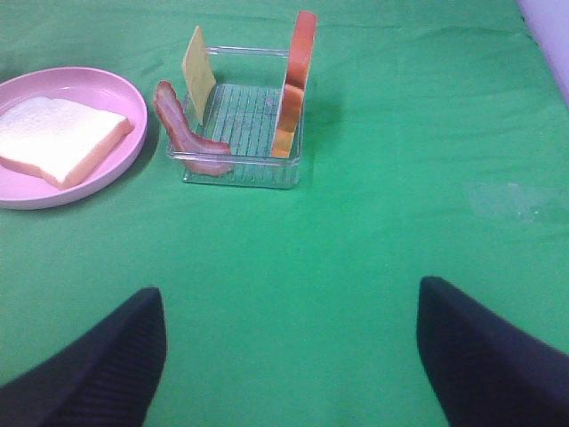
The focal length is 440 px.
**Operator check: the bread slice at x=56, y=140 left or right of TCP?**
left

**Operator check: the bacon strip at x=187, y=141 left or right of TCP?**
left

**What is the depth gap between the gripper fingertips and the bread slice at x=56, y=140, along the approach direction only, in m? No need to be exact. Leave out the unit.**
0.36

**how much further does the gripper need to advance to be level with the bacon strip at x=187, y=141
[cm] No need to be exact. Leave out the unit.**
35

